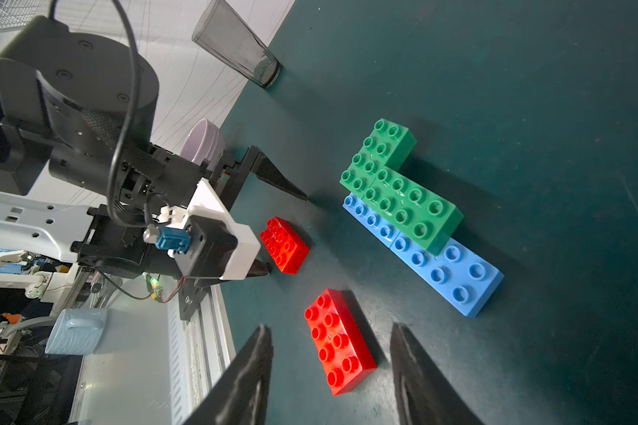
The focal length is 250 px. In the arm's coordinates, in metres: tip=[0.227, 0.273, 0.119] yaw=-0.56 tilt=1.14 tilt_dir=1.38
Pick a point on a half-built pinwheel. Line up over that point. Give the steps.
Half-built pinwheel: pixel (405, 210)
Going straight down, the gripper lands at: (422, 351)
Offset right in the image ≈ 0.019 m, ignoring height (the point only appears left of the landing spot because of the viewpoint)
Offset up in the image ≈ 0.077 m
Image right, in the arm's axes = (cos(yaw), sin(yaw)) = (cos(-0.56), sin(-0.56)) = (0.847, -0.531)
Image up, in the arm's axes = (-sin(yaw), cos(yaw)) = (0.531, 0.847)
Move = offset right * image right + offset up * image up = 0.019 * (0.847, -0.531) + 0.077 * (0.531, 0.847) = (0.057, 0.055) m
New position = tip + move = (0.227, 0.273) + (0.057, 0.055) = (0.284, 0.328) m
Length of the move = sqrt(0.057^2 + 0.055^2) = 0.079 m
Lined up before the move (within 0.02 m)? 0.079 >= 0.02, so no
